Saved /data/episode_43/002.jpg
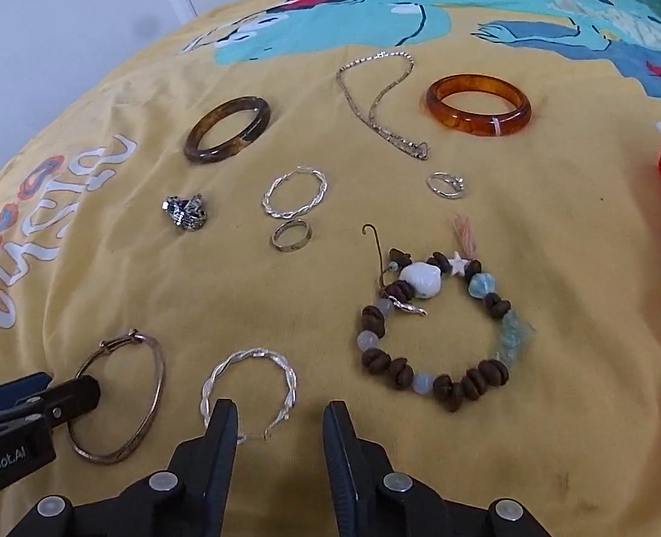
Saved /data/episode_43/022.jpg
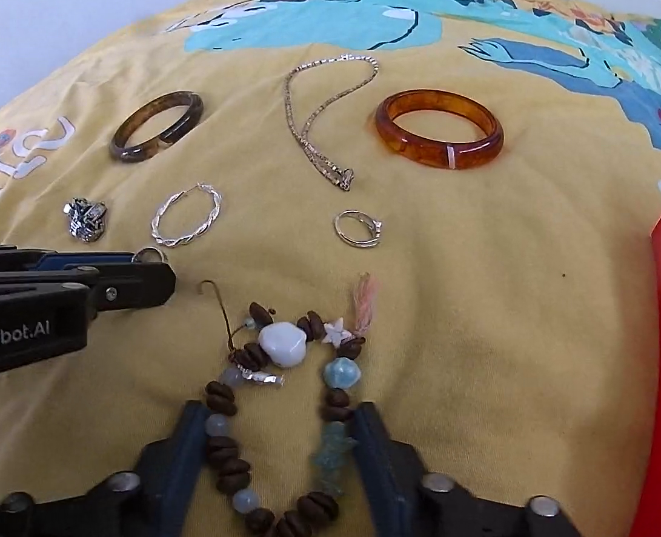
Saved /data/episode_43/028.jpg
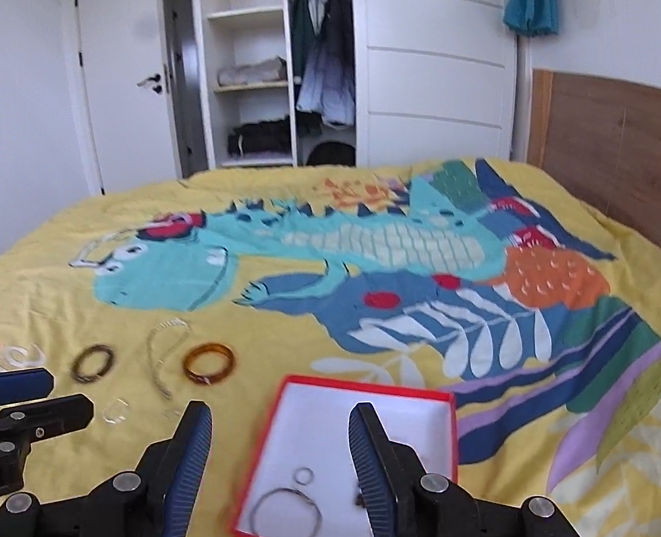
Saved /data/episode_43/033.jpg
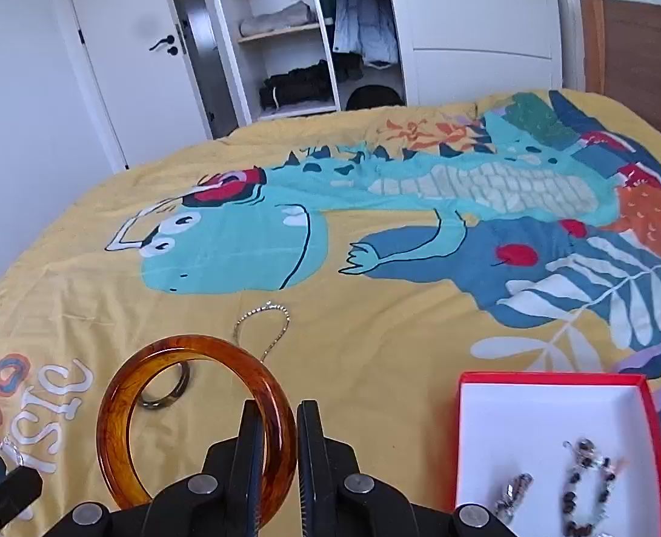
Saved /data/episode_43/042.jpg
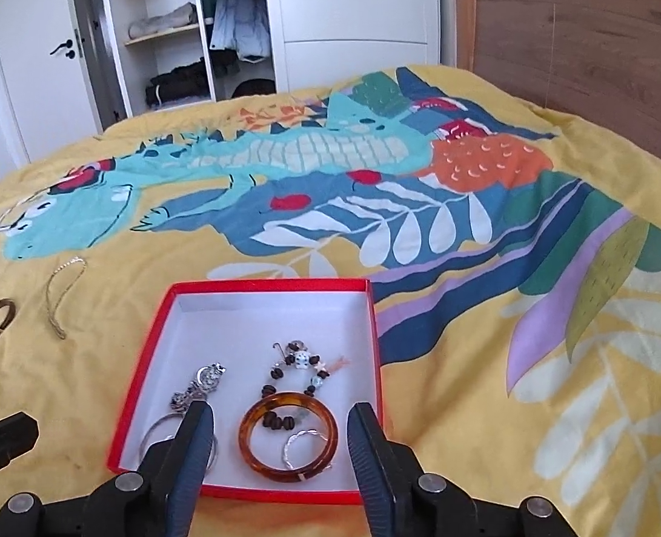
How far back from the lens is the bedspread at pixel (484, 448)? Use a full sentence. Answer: In this image, the depth of the bedspread at pixel (484, 448) is roughly 24.2 centimetres.
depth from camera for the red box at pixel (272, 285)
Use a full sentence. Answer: The estimated depth of the red box at pixel (272, 285) from the camera is 36.4 centimetres.
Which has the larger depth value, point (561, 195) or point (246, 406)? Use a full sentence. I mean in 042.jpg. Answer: Seen from the camera, of point (561, 195) and point (246, 406) the further one is point (561, 195).
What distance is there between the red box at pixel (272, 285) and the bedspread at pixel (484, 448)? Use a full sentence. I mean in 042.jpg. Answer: The red box at pixel (272, 285) and the bedspread at pixel (484, 448) sit about 24.4 centimetres from each other.
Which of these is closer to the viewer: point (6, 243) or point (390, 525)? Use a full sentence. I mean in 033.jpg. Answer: Depth-wise, of point (6, 243) and point (390, 525), the nearer is point (390, 525).
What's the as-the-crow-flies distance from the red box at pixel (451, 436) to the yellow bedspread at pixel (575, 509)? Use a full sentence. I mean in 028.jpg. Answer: The red box at pixel (451, 436) and the yellow bedspread at pixel (575, 509) are 17.9 centimetres apart.
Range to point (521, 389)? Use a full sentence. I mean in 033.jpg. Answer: As far as I can tell, point (521, 389) is 29.4 centimetres from the camera.
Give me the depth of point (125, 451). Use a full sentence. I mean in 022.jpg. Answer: The z-distance from the camera to point (125, 451) is 9.5 centimetres.
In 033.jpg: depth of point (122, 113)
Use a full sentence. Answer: Point (122, 113) appears at a camera distance of 187.0 centimetres.
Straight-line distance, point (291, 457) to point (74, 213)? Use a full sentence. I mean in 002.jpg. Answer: Measured in 3D, the distance from point (291, 457) to point (74, 213) is 27.1 centimetres.
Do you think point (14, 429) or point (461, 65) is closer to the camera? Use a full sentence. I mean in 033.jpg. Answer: Between point (14, 429) and point (461, 65), the one more in the foreground is point (14, 429).
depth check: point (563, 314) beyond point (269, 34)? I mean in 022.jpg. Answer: No.
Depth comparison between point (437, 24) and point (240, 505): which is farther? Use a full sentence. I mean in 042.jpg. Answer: Of point (437, 24) and point (240, 505), the one sitting further away is point (437, 24).
